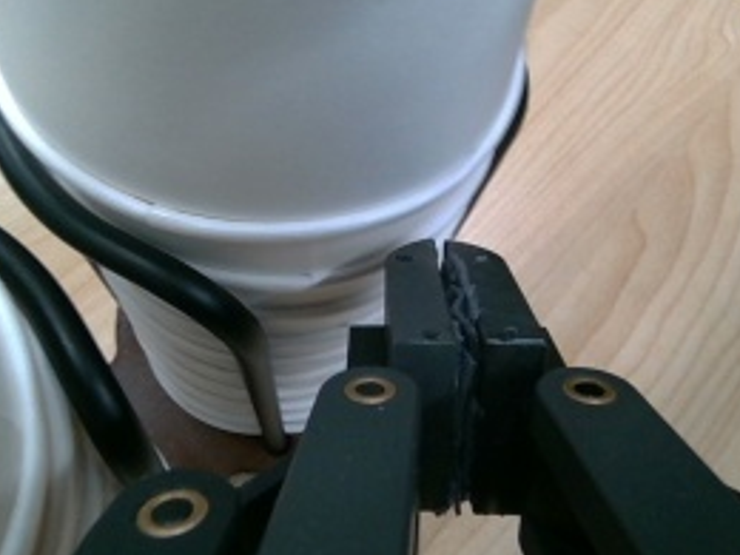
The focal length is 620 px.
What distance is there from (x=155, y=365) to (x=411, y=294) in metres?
0.117

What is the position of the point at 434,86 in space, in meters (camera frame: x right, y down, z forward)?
(0.009, -0.026, 0.085)

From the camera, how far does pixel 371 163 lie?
0.092 meters

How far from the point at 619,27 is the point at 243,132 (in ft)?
1.037

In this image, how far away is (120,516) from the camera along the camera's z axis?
57 millimetres

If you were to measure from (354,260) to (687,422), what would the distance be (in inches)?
7.70

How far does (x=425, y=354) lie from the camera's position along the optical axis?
78 millimetres

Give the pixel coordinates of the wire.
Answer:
(203, 297)

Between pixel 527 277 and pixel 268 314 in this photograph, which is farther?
pixel 527 277

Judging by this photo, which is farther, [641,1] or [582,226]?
[641,1]

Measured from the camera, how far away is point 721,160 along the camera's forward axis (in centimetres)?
29.9

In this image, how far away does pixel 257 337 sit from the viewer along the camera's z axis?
111 mm

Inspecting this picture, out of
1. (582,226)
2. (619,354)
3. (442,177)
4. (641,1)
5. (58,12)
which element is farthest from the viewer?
(641,1)

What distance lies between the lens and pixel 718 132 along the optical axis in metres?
0.307

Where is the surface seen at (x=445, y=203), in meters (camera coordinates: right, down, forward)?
(0.012, -0.012, 0.098)

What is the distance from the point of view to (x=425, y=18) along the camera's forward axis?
7.4 cm

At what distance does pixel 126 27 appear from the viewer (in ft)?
0.230
